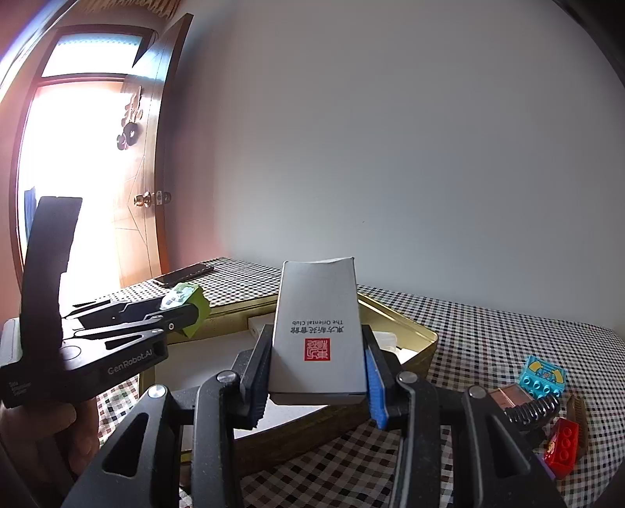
(1) please estimate depth for the point at column 513, row 191
(in centimeters)
Solution: 31.9 cm.
(2) What's the straight distance from the point at column 356, row 217 over to the point at column 138, row 143? (in centimeters)
Solution: 99.4 cm.
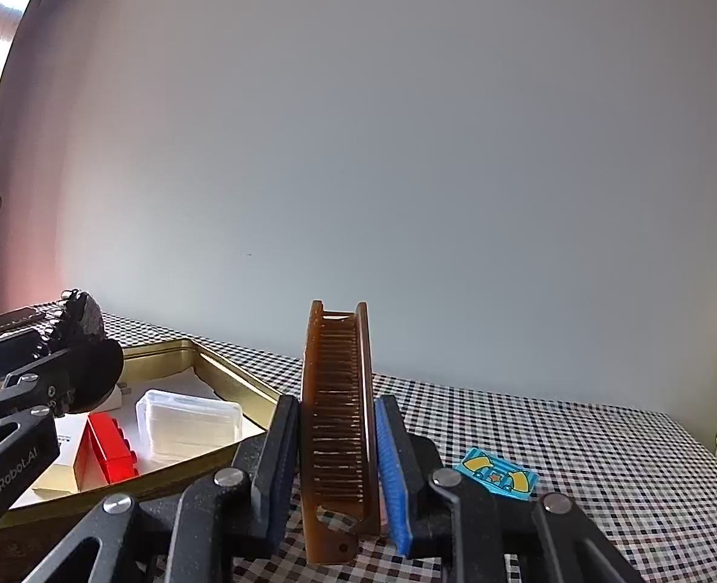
(3) please estimate depth for the point at column 162, row 377
(in centimeters)
Solution: 37.3 cm.
(4) What's the straight distance from the point at column 217, row 54 over to the point at column 329, row 161? (in centimeters)
Solution: 26.4 cm.
